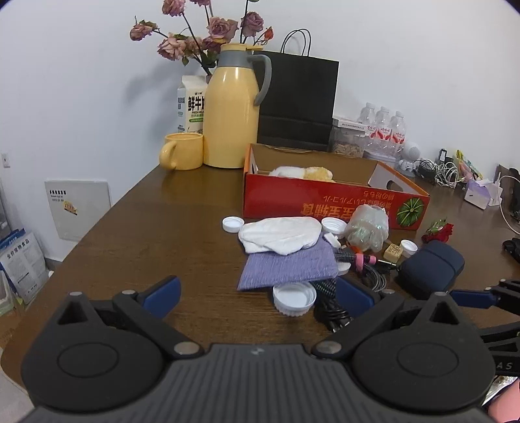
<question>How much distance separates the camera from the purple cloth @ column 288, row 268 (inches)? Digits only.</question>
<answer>9.6</answer>
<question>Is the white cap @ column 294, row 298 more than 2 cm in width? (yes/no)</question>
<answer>Yes</answer>
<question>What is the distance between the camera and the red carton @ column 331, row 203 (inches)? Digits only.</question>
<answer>13.8</answer>
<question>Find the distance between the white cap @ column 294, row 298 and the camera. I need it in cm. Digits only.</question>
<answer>21.5</answer>
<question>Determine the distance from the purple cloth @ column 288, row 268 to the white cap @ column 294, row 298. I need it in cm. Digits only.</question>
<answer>3.7</answer>
